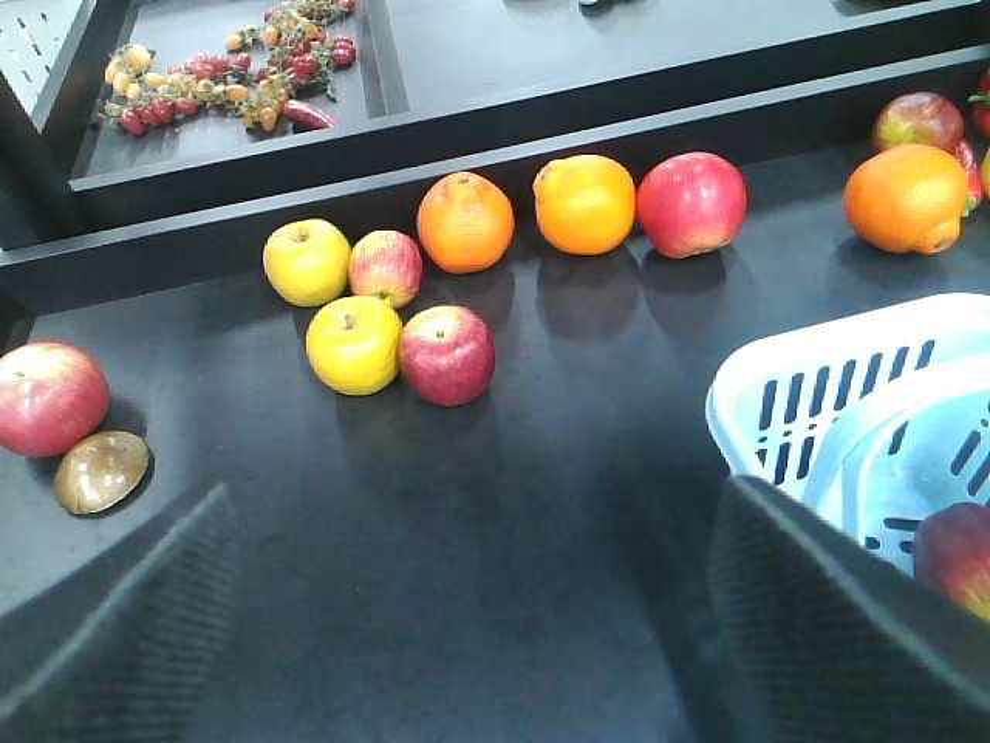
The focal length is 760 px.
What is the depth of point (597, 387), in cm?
62.0
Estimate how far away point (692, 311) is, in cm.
66.5
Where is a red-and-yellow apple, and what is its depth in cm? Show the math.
Position in the image: (387, 259)
Endpoints: (352, 253), (421, 278)
Apparent span = sqrt((421 - 352)**2 + (278 - 253)**2) = 73 px
Actual span ~ 6.5 cm
Distance from the camera = focal length * actual span / apparent span = 760 * 6.5 / 73 = 67.7 cm
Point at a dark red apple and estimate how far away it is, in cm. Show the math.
Position in the image: (692, 200)
Endpoints: (680, 154), (703, 252)
Apparent span = sqrt((703 - 680)**2 + (252 - 154)**2) = 101 px
Actual span ~ 8.7 cm
Distance from the camera = focal length * actual span / apparent span = 760 * 8.7 / 101 = 65.5 cm
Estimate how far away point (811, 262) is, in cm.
68.7
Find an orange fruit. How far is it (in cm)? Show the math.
Position in the image: (905, 197)
Endpoints: (905, 144), (905, 251)
Apparent span = 251 - 144 = 107 px
Actual span ~ 8.8 cm
Distance from the camera = focal length * actual span / apparent span = 760 * 8.8 / 107 = 62.5 cm
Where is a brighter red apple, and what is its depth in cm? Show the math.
Position in the image: (444, 344)
Endpoints: (447, 305), (447, 406)
Apparent span = 406 - 305 = 101 px
Actual span ~ 8.0 cm
Distance from the camera = focal length * actual span / apparent span = 760 * 8.0 / 101 = 60.2 cm
